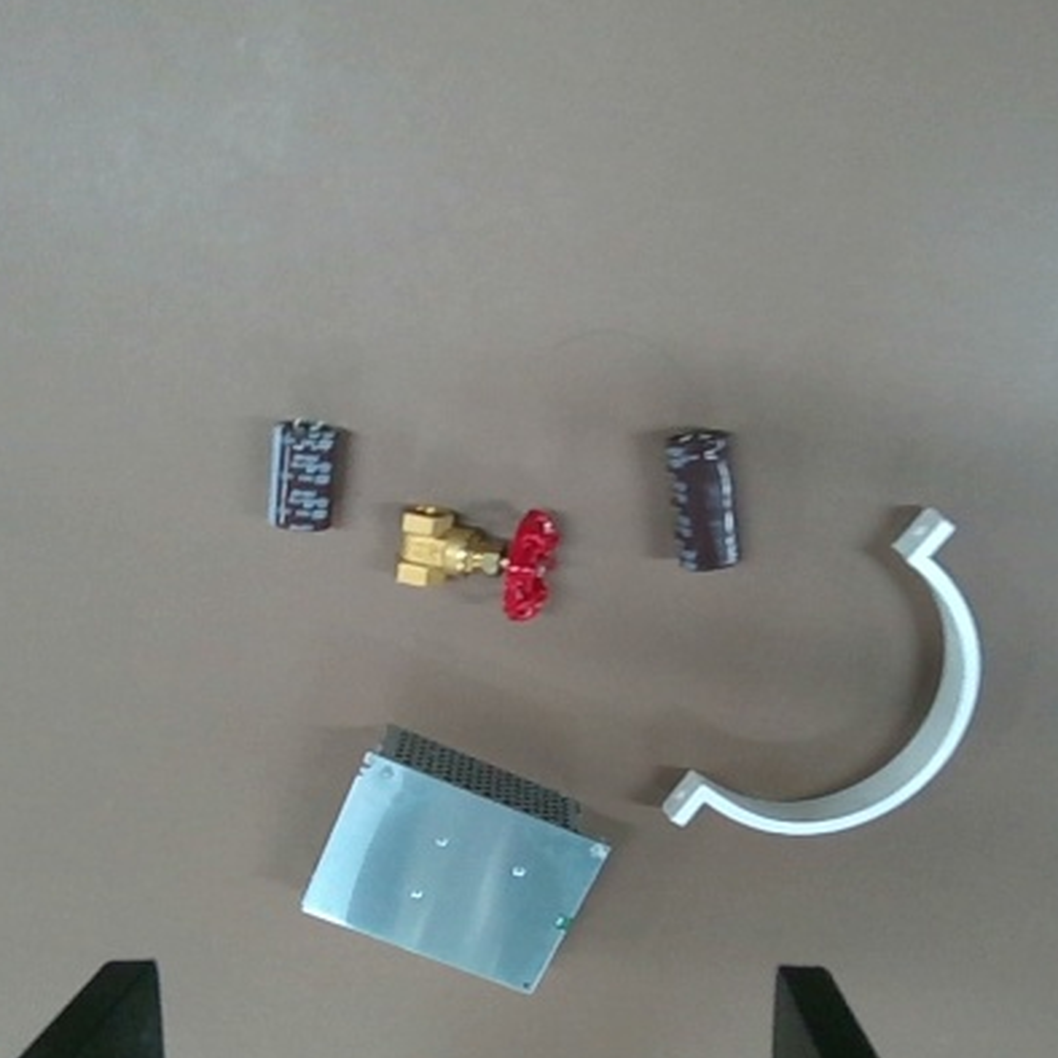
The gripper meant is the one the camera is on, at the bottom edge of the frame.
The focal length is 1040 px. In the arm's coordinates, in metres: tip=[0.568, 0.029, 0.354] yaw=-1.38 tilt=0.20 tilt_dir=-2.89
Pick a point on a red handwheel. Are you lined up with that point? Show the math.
Red handwheel: pixel (538, 535)
Spot straight below the gripper: (500, 563)
Gap right in the image ≈ 0.018 m
Gap up in the image ≈ 0.015 m
Image right, in the arm's axes = (cos(yaw), sin(yaw)) = (cos(-1.38), sin(-1.38)) = (0.190, -0.982)
Image up, in the arm's axes = (-sin(yaw), cos(yaw)) = (0.982, 0.190)
Move = gap right × image right + gap up × image up = 0.018 × (0.190, -0.982) + 0.015 × (0.982, 0.190) = (0.018, -0.015) m
New position = tip + move = (0.568, 0.029) + (0.018, -0.015) = (0.586, 0.014) m
Distance to move = √(0.018² + (-0.015)²) = 0.023 m
Lined up (within 0.02 m)? 0.023 ≥ 0.02, so no
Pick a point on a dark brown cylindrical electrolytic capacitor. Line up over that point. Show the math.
Dark brown cylindrical electrolytic capacitor: pixel (699, 455)
Spot straight below the gripper: (500, 563)
Gap right in the image ≈ 0.091 m
Gap up in the image ≈ 0.049 m
Image right, in the arm's axes = (cos(yaw), sin(yaw)) = (cos(-1.38), sin(-1.38)) = (0.190, -0.982)
Image up, in the arm's axes = (-sin(yaw), cos(yaw)) = (0.982, 0.190)
Move = gap right × image right + gap up × image up = 0.091 × (0.190, -0.982) + 0.049 × (0.982, 0.190) = (0.065, -0.080) m
New position = tip + move = (0.568, 0.029) + (0.065, -0.080) = (0.633, -0.051) m
Distance to move = √(0.065² + (-0.080)²) = 0.103 m
Lined up to begin with (within 0.02 m)? 0.103 ≥ 0.02, so no
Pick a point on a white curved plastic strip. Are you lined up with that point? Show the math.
White curved plastic strip: pixel (879, 793)
Spot straight below the gripper: (500, 563)
Gap right in the image ≈ 0.190 m
Gap up in the image ≈ -0.126 m
Image right, in the arm's axes = (cos(yaw), sin(yaw)) = (cos(-1.38), sin(-1.38)) = (0.190, -0.982)
Image up, in the arm's axes = (-sin(yaw), cos(yaw)) = (0.982, 0.190)
Move = gap right × image right + gap up × image up = 0.190 × (0.190, -0.982) + (-0.126) × (0.982, 0.190) = (-0.088, -0.211) m
New position = tip + move = (0.568, 0.029) + (-0.088, -0.211) = (0.480, -0.182) m
Distance to move = √((-0.088)² + (-0.211)²) = 0.229 m
Lined up (within 0.02 m)? 0.229 ≥ 0.02, so no
